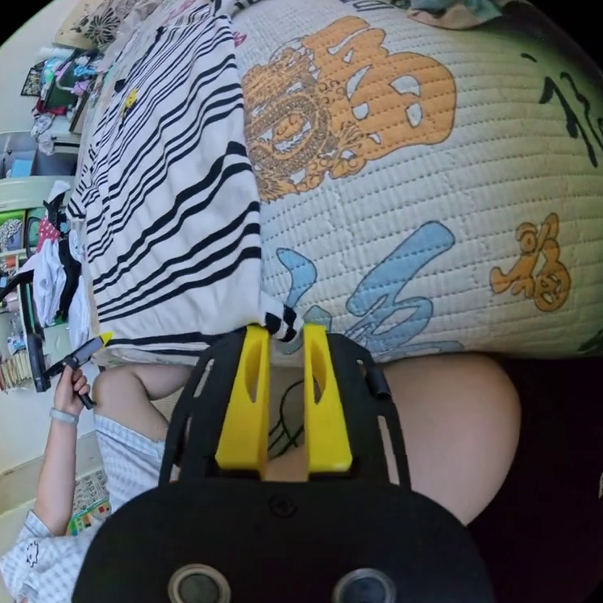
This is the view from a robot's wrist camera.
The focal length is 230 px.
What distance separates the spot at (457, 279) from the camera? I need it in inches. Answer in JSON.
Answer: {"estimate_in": 4.5}
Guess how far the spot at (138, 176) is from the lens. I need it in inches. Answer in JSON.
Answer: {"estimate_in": 9.5}
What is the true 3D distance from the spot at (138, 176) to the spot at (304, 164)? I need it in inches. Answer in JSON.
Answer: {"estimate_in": 10.3}
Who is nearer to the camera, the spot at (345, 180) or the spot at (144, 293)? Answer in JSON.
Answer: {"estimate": "spot at (345, 180)"}
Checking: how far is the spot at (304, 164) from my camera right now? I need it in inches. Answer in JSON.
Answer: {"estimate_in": 5.7}
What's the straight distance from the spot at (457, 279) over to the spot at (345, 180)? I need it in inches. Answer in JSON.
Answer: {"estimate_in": 3.5}
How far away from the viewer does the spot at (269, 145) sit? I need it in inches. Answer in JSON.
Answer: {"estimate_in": 6.1}
